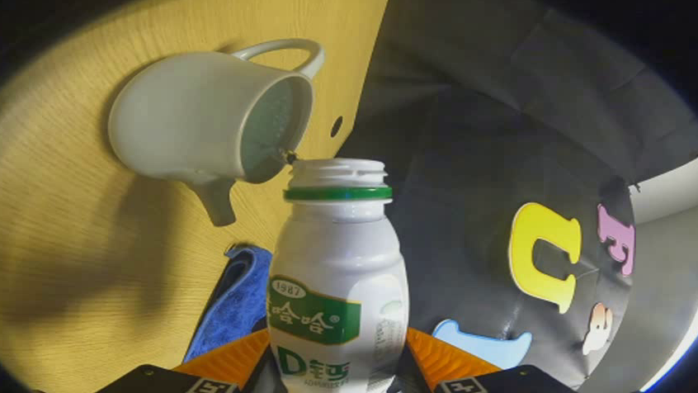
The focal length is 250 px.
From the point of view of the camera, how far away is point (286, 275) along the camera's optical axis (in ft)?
0.26

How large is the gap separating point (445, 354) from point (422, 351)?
1.2 cm

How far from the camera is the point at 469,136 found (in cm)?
59.0

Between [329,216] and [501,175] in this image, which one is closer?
[329,216]

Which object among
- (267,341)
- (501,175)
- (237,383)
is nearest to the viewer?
(237,383)

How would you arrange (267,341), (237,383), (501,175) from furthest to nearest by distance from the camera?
(501,175)
(267,341)
(237,383)

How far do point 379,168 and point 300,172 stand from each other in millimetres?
29

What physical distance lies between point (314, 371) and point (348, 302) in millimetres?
43

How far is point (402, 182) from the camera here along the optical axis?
0.59 m

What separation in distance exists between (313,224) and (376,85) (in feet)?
2.12

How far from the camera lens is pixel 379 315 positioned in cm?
8.1

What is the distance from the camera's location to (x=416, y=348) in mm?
96

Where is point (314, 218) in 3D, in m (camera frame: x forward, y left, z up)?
(0.084, 0.012, -0.008)

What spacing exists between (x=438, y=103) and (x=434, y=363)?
0.68m

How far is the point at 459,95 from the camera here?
59.9cm

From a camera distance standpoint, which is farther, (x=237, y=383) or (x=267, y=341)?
(x=267, y=341)

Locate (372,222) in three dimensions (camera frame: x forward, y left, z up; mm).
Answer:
(87, -8, -10)

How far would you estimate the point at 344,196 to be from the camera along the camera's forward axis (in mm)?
82

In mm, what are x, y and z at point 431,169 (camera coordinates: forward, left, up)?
(586, -203, 82)

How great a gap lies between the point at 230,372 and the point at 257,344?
30mm

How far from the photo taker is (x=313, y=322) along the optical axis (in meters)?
0.07

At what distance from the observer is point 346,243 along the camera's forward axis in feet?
0.27

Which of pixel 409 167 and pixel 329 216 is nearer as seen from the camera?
pixel 329 216
